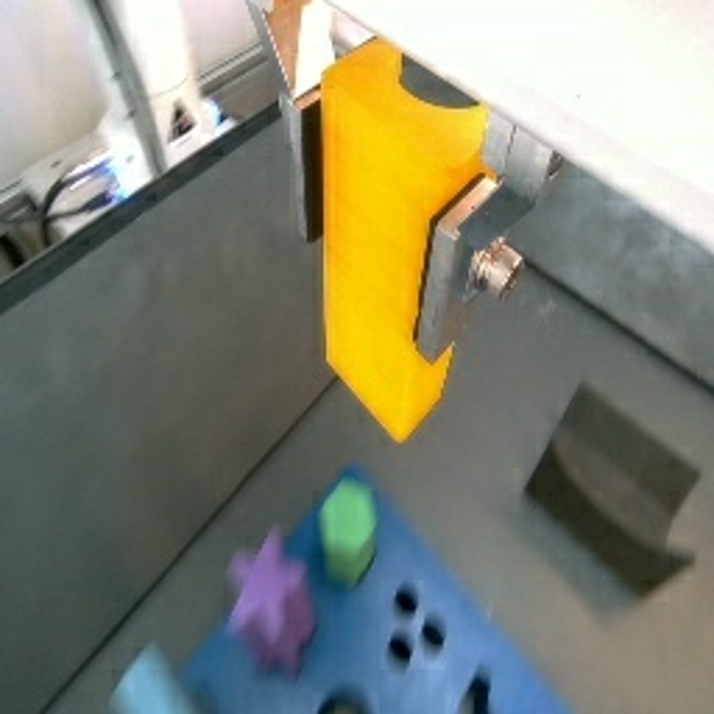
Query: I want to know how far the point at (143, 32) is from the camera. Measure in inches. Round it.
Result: About 18 in.
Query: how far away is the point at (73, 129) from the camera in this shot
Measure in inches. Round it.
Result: About 30 in.
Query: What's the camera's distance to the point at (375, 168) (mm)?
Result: About 123 mm.
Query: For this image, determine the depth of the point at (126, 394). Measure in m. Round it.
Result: About 0.37 m.
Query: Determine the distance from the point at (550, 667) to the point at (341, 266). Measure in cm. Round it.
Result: About 35 cm.
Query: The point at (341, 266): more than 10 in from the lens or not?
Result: No.
